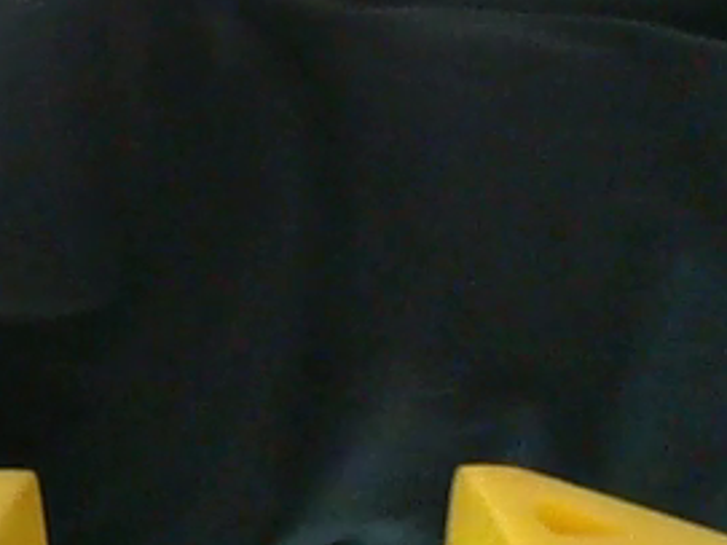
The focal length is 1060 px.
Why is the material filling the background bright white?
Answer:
It isn't white; the background material is very dark, close to black.
Would you say pixel <54, 422> lies more than 11 cm from where the camera is? (Y/N)
Answer:
Y
Length of the straight line joining the cloth at <398, 234> and pixel <49, 159>?
Answer:
approx. 7.8 cm
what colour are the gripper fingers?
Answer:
Yellow
So is the cloth at <398, 234> further from the camera than 50 cm, would you say? (Y/N)
Answer:
N
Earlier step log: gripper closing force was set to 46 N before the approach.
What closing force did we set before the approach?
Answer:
46 N
How far does pixel <599, 503> lie from the point of view of this shot?
Answer:
approx. 8.7 cm
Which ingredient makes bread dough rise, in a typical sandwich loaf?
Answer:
Yeast
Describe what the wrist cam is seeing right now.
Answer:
Most of the frame is filled by a very dark, soft-looking surface with faint folds, probably fabric. Two gripper fingertips poke in along the bottom edge, one at the left corner and one toward the right. Nothing is clearly held between them.
